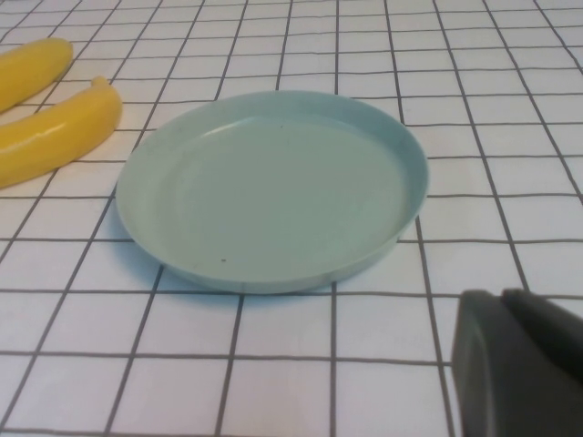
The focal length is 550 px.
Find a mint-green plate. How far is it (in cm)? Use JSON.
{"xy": [276, 191], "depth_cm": 37.0}
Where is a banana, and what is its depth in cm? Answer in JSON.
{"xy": [43, 141], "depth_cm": 38.8}
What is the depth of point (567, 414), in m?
0.07
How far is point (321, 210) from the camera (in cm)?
35.3
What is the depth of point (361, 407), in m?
0.25
